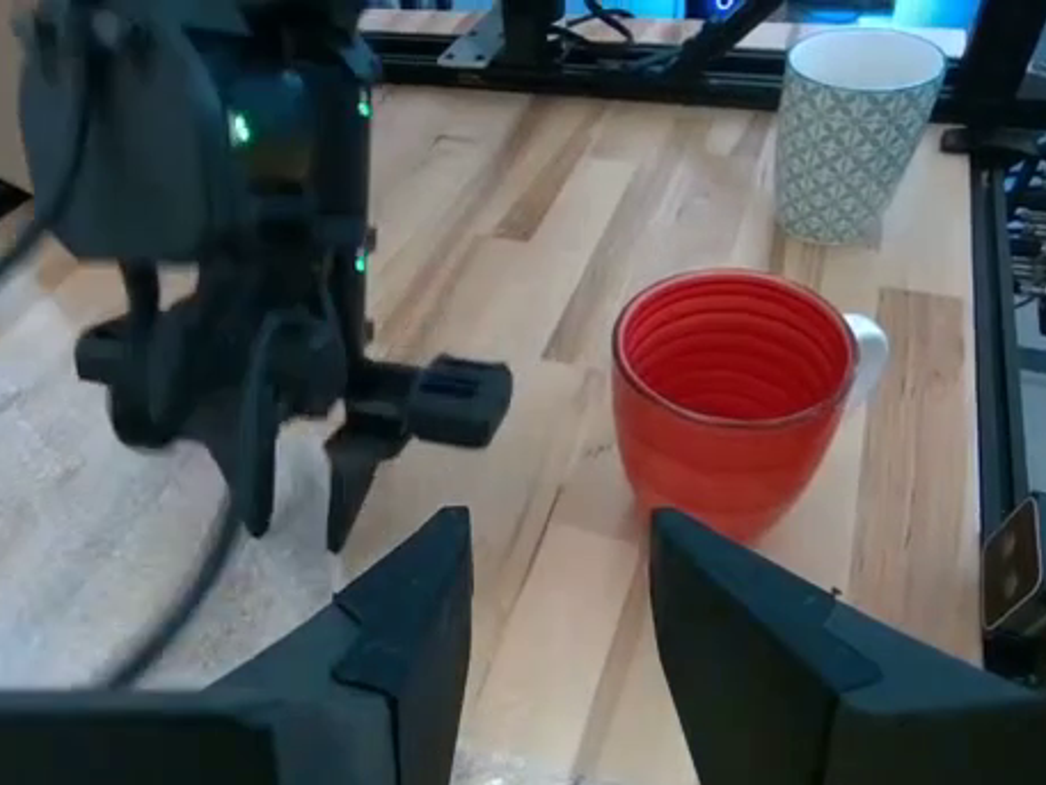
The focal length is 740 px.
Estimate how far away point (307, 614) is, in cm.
33.7
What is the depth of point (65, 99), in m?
0.201
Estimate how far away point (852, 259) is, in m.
0.466
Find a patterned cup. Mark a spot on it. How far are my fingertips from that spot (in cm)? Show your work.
Where the fingertips would meet: at (566, 548), depth ≈ 11.0 cm
Patterned cup: at (866, 72), depth ≈ 40.7 cm
Forward = object depth - fingertip depth = 40.7 - 11.0 = 29.7 cm
Right of the fingertips ≈ 19.4 cm
Down from the fingertips ≈ -21.1 cm
Straight-line distance = √(forward² + right² + down²) = √(29.7² + 19.4² + (-21.1)²) = 41.3 cm
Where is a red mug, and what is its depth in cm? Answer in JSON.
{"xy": [749, 365], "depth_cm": 32.3}
